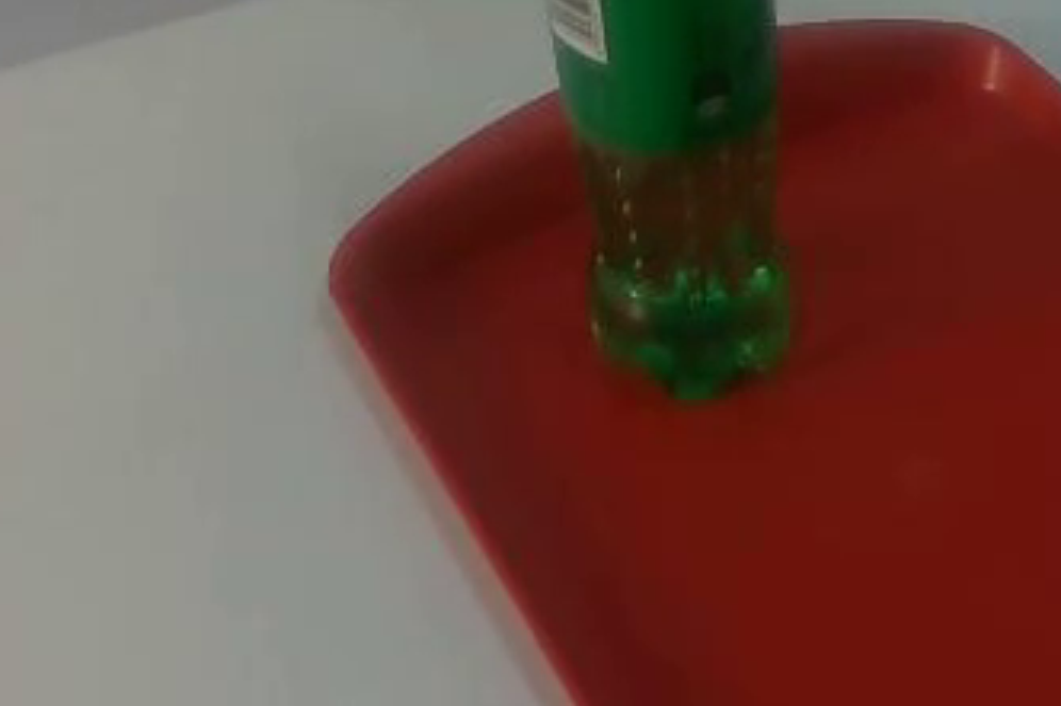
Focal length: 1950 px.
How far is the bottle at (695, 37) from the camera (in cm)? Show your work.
Physical size ≈ 5.7 cm
Endpoints: (553, 45), (774, 34)
Size in pixels = √((774 - 553)² + (45 - 34)²) = 221 px
Distance = focal length · physical size / size in pixels = 1950 · 5.7 / 221 = 50.3 cm
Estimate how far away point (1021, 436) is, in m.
0.579
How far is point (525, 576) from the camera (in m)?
0.539
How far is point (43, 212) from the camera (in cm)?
66.6
